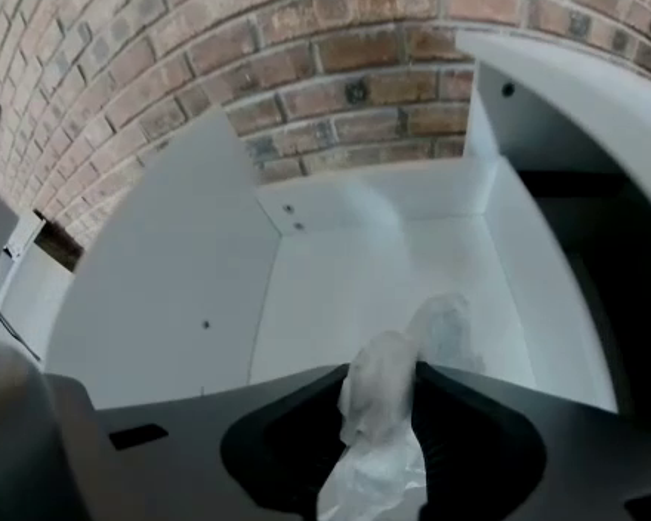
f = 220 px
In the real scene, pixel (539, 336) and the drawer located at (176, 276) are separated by 30.7 centimetres, point to point.
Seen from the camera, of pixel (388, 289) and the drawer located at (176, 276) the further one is pixel (388, 289).
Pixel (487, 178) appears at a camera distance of 20.3 centimetres.
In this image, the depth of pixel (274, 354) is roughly 24.0 centimetres.
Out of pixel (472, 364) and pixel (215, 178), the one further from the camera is pixel (215, 178).
